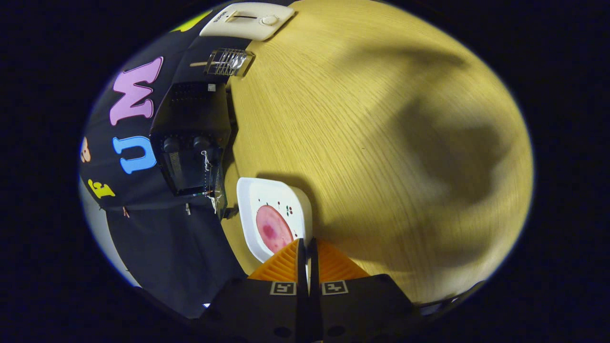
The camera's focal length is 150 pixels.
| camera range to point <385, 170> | 4.2 inches. |
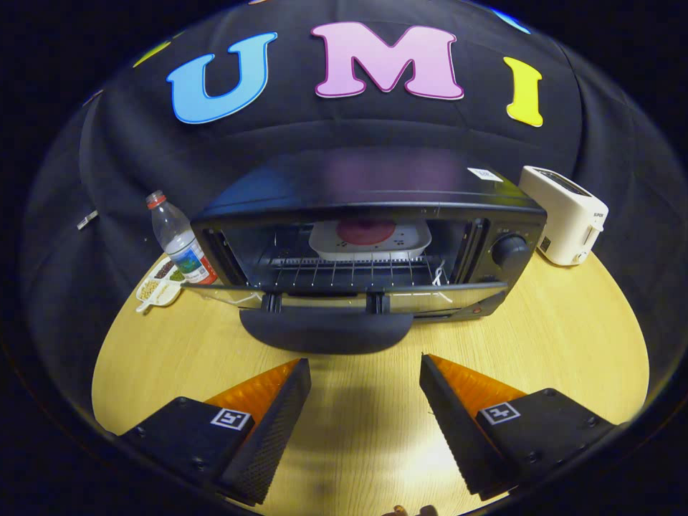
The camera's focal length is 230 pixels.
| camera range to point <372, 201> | 6.0 inches. |
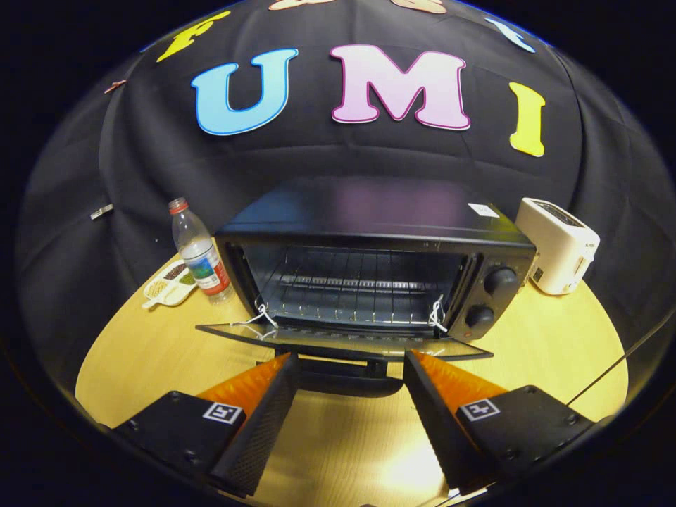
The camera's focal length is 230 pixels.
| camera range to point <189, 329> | 12.5 inches. |
